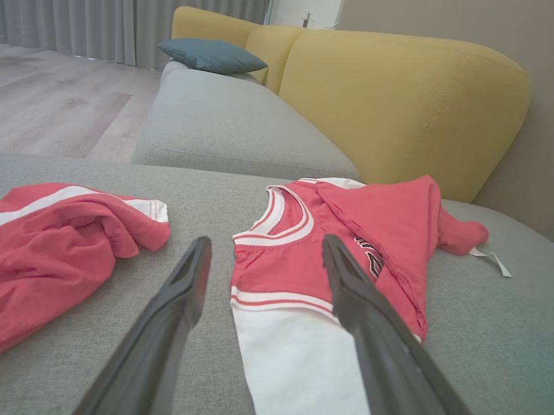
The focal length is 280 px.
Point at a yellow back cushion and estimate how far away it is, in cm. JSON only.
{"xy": [415, 101], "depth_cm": 64.4}
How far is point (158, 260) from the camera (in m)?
0.25
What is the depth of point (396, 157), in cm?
69.7
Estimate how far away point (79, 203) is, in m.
0.20
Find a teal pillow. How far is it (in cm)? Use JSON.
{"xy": [214, 56], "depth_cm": 150.2}
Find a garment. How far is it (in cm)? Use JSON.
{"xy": [2, 261], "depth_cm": 17.7}
